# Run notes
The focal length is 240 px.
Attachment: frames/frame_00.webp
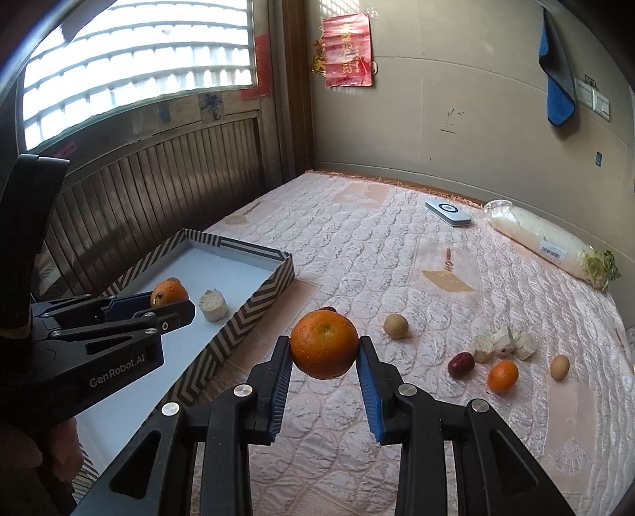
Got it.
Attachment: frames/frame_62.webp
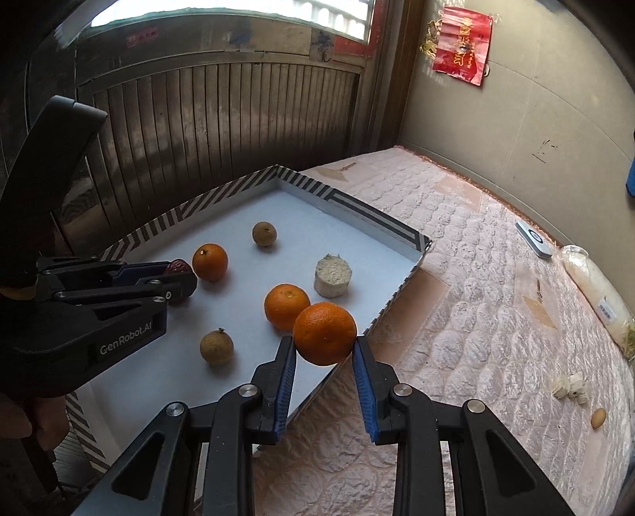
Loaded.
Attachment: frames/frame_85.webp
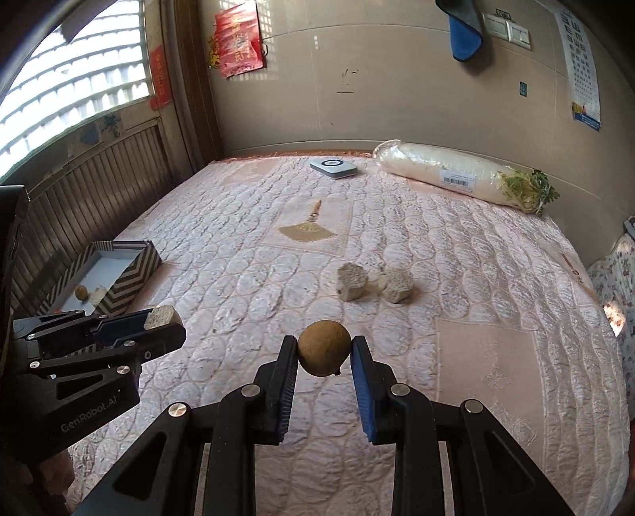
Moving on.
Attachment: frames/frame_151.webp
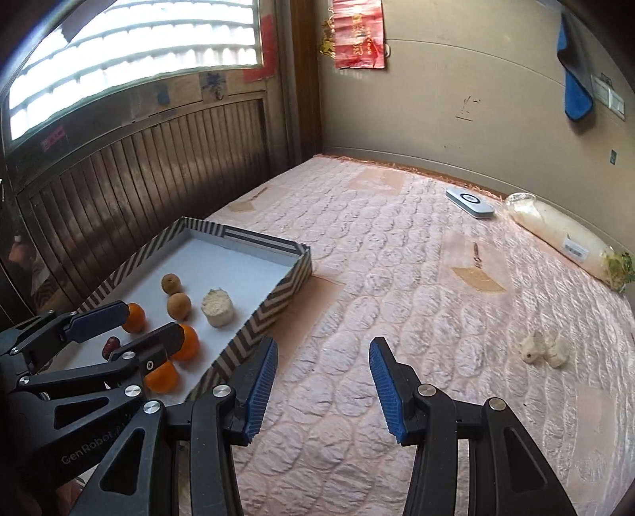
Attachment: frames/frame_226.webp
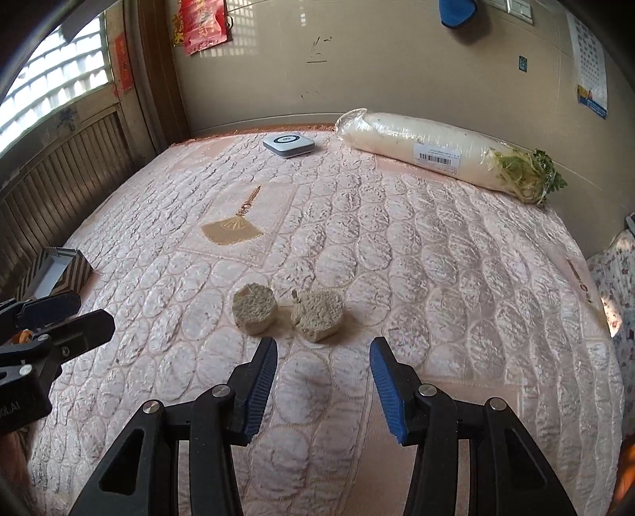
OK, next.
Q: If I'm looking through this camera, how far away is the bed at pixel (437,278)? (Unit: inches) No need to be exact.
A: 7 inches
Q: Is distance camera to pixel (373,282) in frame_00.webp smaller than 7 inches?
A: no
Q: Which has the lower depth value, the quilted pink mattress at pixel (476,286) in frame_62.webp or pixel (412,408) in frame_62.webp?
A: pixel (412,408) in frame_62.webp
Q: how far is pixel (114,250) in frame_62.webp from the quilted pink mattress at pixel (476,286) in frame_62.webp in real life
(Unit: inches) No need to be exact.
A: 15 inches
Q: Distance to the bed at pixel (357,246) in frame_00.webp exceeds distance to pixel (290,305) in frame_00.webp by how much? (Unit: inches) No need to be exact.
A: 3 inches
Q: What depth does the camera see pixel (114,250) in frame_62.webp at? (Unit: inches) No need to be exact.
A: 7 inches
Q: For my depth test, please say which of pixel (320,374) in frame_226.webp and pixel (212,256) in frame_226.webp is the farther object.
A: pixel (212,256) in frame_226.webp
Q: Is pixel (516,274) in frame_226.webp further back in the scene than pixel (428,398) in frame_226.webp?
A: yes
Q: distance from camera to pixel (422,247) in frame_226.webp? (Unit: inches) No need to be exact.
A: 8 inches
